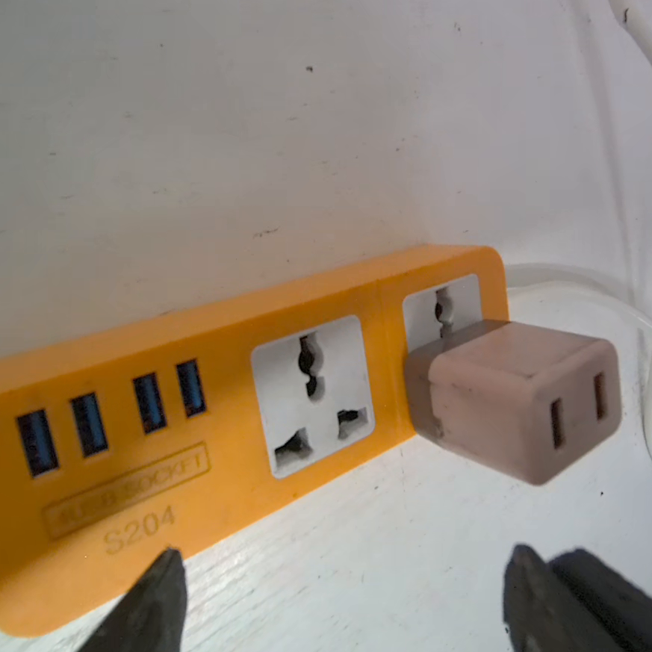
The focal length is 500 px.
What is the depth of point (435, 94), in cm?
19.3
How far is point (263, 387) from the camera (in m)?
0.126
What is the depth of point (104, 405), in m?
0.106
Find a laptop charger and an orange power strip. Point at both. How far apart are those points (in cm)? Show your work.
Laptop charger: at (502, 405), depth ≈ 12.2 cm
Orange power strip: at (121, 469), depth ≈ 10.8 cm
Gap in the image plane ≈ 8.7 cm
Depth gap = 12.2 − 10.8 = 1.4 cm
Total distance = √(gap in the image plane² + depth gap²) = √(8.7² + 1.4²) = 8.8 cm
